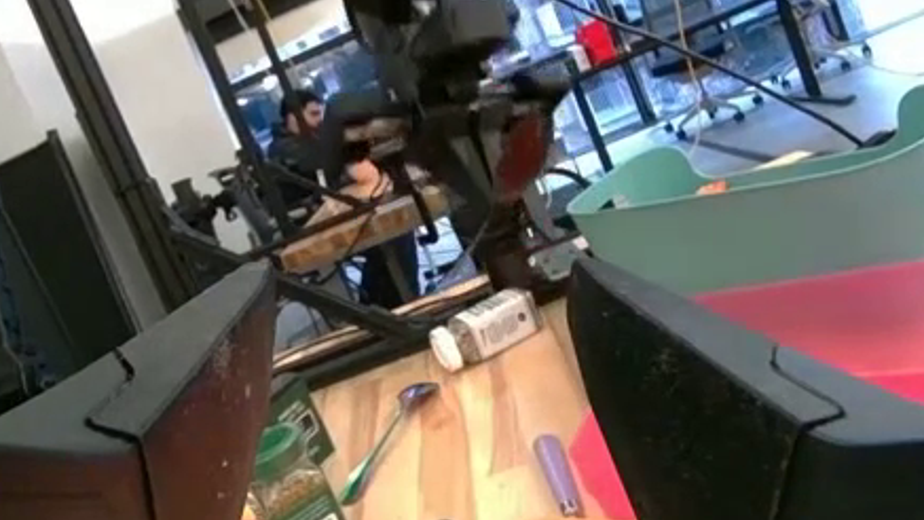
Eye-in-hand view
Would the gripper still be short of the green-lidded jar located at (297, 506) after advancing 35 cm in the direction it points? No
I'm the arm. In my wrist camera, how far is the green-lidded jar located at (297, 506) above or below where I'm pointing (cm)? Use signs: + is down. 27.5
Need the left-right offset of the green-lidded jar located at (297, 506) wrt the fingertips. Measure in cm. Count right as positive. -5.7
